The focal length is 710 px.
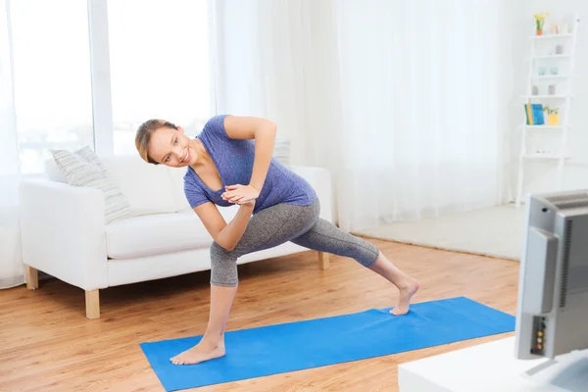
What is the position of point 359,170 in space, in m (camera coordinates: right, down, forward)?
(0.50, -0.20, 5.37)

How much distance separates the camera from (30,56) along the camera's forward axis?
3.96 meters

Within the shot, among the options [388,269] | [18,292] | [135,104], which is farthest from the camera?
[135,104]

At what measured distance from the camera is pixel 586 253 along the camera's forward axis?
3.82 feet

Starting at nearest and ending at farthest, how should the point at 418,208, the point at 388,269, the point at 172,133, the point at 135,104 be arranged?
the point at 172,133, the point at 388,269, the point at 135,104, the point at 418,208

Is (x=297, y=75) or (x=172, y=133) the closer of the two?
(x=172, y=133)

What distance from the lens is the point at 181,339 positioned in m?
2.86

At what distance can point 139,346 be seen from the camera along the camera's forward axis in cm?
280

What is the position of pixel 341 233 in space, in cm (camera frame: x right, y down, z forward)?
(20, 16, 290)

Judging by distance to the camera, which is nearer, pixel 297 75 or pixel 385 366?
pixel 385 366

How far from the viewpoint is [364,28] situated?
5273 mm

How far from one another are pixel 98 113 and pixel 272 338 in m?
2.10

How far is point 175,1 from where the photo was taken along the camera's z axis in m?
4.56

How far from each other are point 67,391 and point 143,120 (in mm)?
2416

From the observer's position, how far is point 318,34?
5.06 metres

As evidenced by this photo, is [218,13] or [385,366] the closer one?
[385,366]

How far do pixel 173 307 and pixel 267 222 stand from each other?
3.25 feet

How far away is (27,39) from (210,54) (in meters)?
1.23

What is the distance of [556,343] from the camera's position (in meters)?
1.19

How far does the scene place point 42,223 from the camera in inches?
139

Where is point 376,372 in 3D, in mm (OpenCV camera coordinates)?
(288, 614, 2451)

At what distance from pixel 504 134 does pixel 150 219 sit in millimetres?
4242

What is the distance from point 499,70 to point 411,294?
12.9 ft
